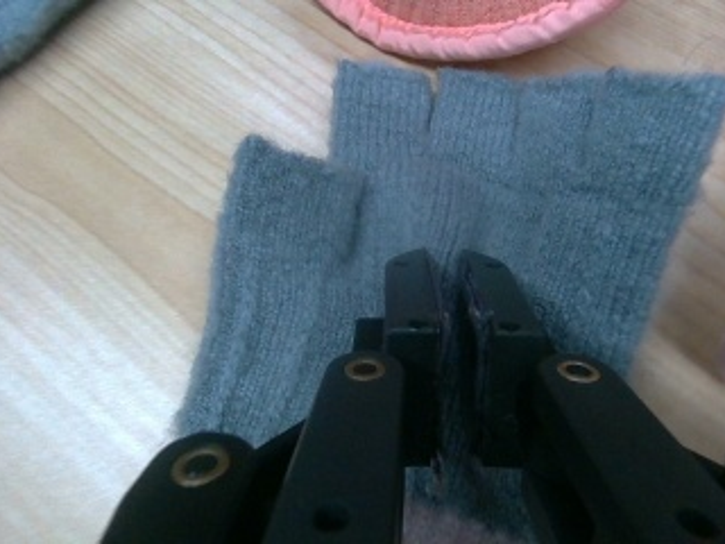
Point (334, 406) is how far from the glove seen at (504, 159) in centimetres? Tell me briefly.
A straight line from the glove seen at (504, 159) to point (334, 406) would be 7.1 centimeters long.

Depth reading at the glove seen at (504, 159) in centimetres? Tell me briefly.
The depth of the glove seen at (504, 159) is 10.8 centimeters.

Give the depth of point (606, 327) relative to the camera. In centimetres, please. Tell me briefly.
In this image, the depth of point (606, 327) is roughly 9.2 centimeters.

